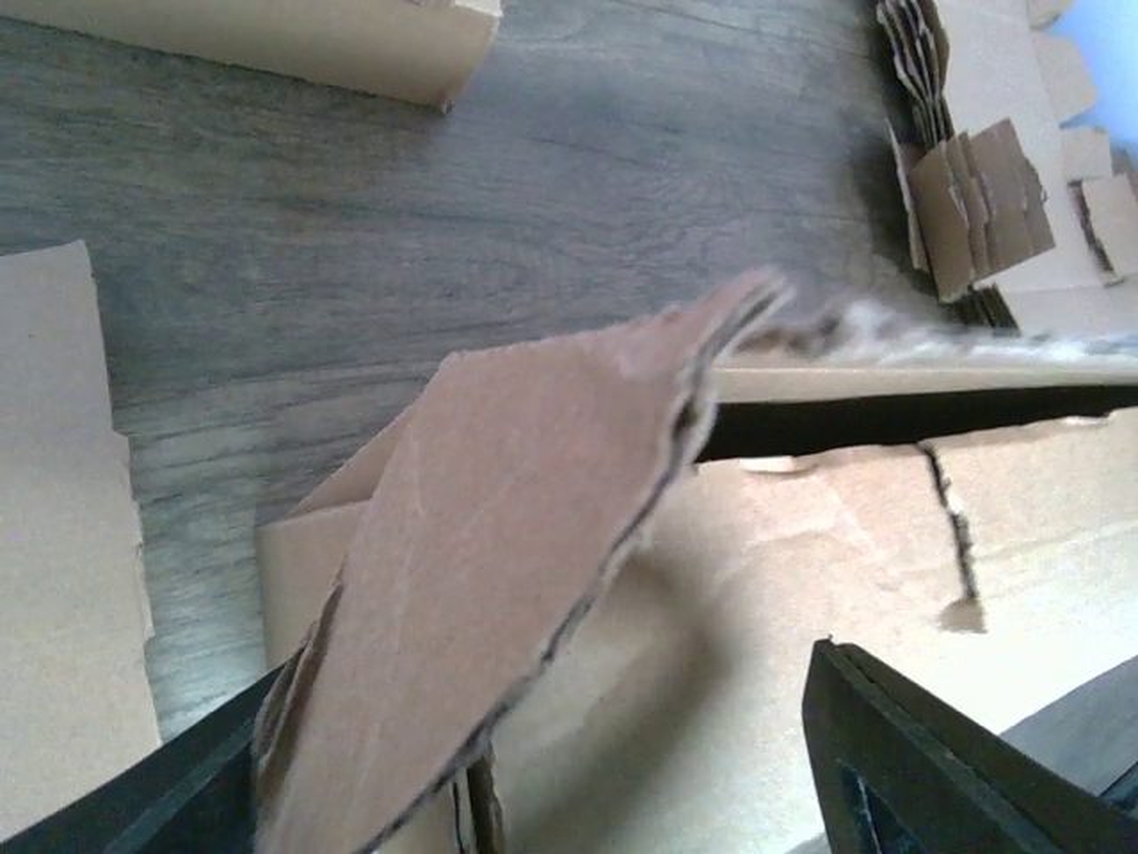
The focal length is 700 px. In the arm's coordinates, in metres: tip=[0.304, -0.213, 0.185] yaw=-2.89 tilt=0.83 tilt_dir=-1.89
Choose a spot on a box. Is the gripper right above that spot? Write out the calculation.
Box: pixel (902, 550)
Going straight down, the gripper lands at: (324, 636)
Gap right in the image ~ 0.069 m
Gap up in the image ~ 0.020 m
Image right, in the arm's axes = (cos(yaw), sin(yaw)) = (cos(-2.89), sin(-2.89)) = (-0.969, -0.249)
Image up, in the arm's axes = (-sin(yaw), cos(yaw)) = (0.249, -0.969)
Move = gap right * image right + gap up * image up = 0.069 * (-0.969, -0.249) + 0.020 * (0.249, -0.969) = (-0.062, -0.037) m
Target = tip + move = (0.304, -0.213) + (-0.062, -0.037) = (0.242, -0.250) m
Distance to move = sqrt((-0.062)**2 + (-0.037)**2) = 0.072 m
Lined up (within 0.02 m)? 0.072 >= 0.02, so no
